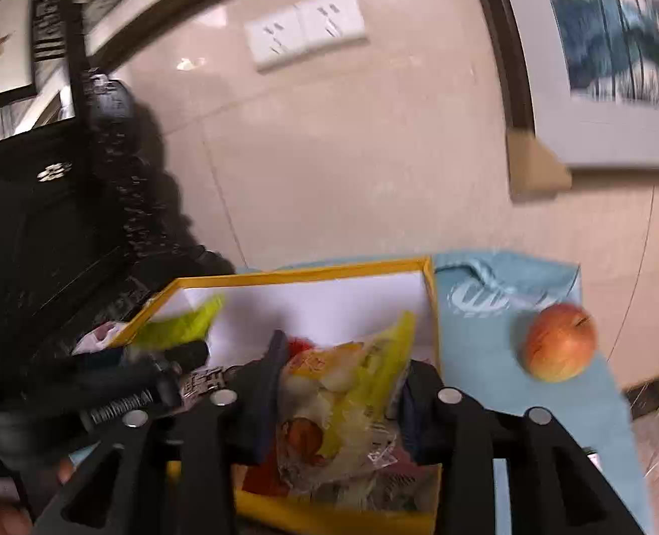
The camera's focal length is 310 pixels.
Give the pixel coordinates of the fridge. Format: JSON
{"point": null}
